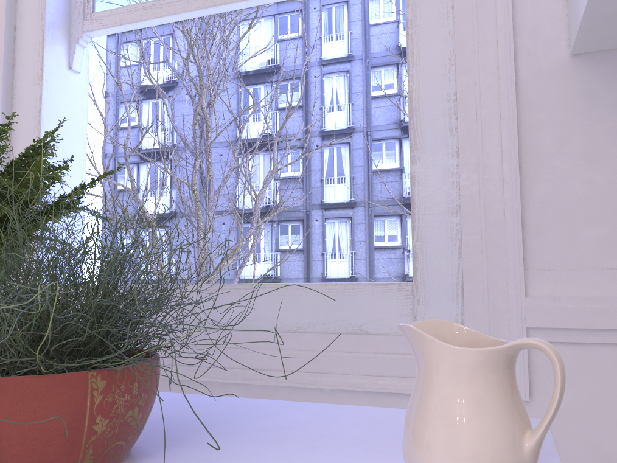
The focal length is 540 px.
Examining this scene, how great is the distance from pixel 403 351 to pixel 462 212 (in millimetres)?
302

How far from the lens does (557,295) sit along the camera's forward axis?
992 millimetres

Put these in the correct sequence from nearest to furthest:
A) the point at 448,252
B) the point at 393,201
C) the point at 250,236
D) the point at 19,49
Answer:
the point at 448,252, the point at 19,49, the point at 250,236, the point at 393,201

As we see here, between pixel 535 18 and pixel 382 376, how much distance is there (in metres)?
0.77

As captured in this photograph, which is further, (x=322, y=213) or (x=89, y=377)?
(x=322, y=213)

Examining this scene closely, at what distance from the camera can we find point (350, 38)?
4756mm

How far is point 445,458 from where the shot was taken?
43 cm

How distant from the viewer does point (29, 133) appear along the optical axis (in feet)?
4.98

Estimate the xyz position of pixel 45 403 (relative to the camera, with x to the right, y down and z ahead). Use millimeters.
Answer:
(-237, 155, 486)

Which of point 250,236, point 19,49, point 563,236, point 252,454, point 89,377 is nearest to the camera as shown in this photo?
point 89,377

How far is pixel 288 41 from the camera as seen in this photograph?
496 cm

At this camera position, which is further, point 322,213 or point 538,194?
point 322,213

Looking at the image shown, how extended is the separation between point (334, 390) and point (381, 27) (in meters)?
4.16

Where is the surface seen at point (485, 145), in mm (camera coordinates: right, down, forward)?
(349, -170, 1062)

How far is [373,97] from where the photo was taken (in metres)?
4.64

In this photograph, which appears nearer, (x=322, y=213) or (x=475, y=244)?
(x=475, y=244)

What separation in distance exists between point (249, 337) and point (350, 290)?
0.82 ft

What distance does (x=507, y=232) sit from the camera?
1.03 meters

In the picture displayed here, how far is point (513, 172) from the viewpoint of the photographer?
3.39ft

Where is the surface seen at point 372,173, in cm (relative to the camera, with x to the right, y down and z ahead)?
(54, -50, 459)

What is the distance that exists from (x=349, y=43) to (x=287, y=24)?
0.65 metres

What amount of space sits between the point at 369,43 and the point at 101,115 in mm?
2521

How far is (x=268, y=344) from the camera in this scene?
119 centimetres
